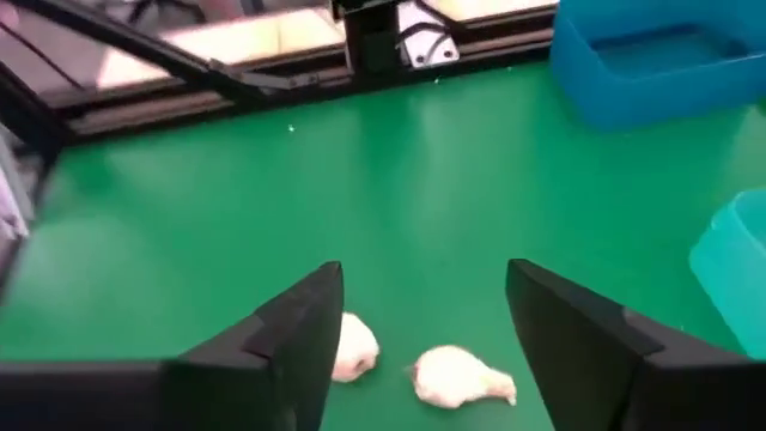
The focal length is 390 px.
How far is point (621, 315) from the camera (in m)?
0.068
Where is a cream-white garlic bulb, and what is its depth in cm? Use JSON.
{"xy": [453, 378], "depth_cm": 24.6}
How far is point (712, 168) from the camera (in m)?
0.339
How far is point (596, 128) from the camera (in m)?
0.369
